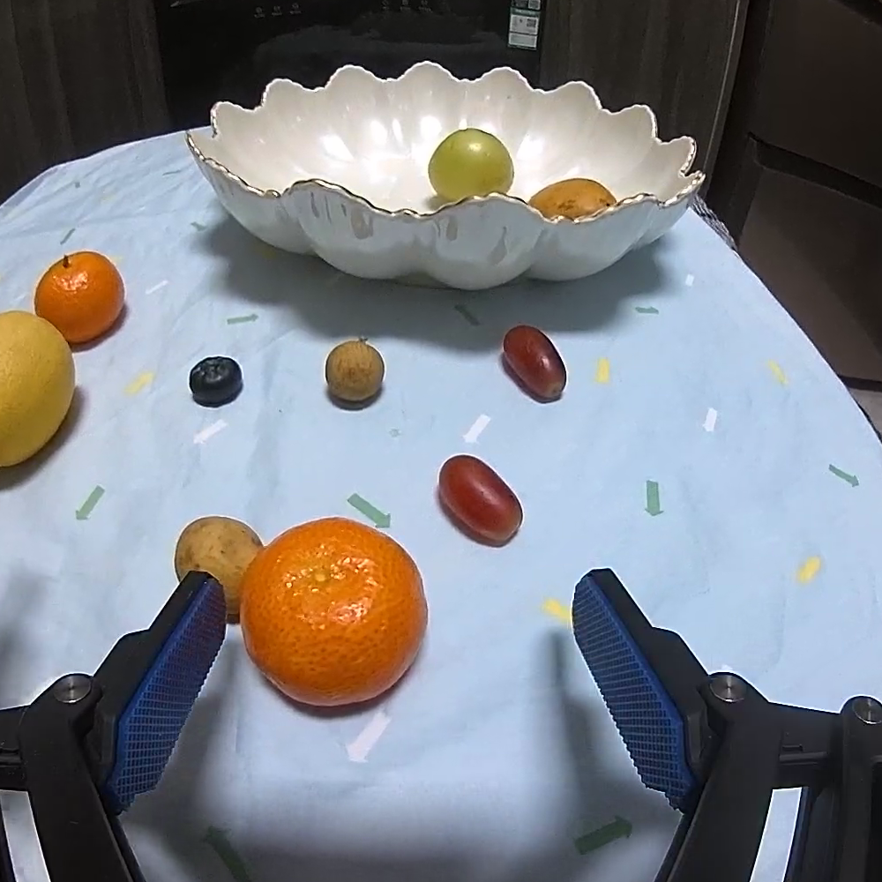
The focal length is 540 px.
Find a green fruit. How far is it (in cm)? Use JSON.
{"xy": [471, 162], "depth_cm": 26.9}
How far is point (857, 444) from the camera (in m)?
0.176
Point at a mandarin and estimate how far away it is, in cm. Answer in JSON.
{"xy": [334, 613], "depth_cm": 10.9}
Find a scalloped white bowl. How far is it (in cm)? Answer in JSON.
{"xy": [334, 135], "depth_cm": 34.9}
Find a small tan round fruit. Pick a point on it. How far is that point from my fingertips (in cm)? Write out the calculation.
Where the fingertips would meet: pixel (403, 578), depth ≈ 12.9 cm
Small tan round fruit: pixel (354, 366), depth ≈ 18.9 cm
Ahead = object depth − fingertip depth = 18.9 − 12.9 = 6.0 cm
Right of the fingertips ≈ -1.7 cm
Down from the fingertips ≈ -5.8 cm
Total distance = √(ahead² + right² + down²) = √(6.0² + (-1.7)² + (-5.8)²) = 8.5 cm
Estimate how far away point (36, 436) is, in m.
0.166
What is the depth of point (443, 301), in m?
0.248
